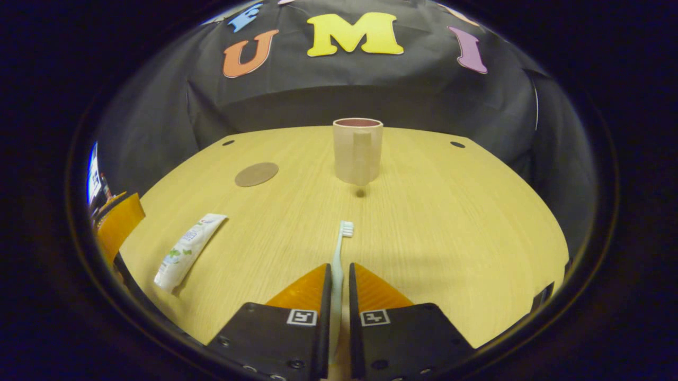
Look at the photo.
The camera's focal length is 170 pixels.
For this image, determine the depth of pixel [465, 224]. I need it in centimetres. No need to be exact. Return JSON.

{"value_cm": 18}

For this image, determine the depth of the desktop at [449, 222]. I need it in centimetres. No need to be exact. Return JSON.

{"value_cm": 19}

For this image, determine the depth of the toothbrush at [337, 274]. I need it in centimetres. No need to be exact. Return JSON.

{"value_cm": 14}

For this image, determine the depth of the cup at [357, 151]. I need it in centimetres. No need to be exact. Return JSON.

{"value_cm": 20}

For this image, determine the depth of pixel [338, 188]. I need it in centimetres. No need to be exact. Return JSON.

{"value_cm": 26}

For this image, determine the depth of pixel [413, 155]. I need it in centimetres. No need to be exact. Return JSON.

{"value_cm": 35}

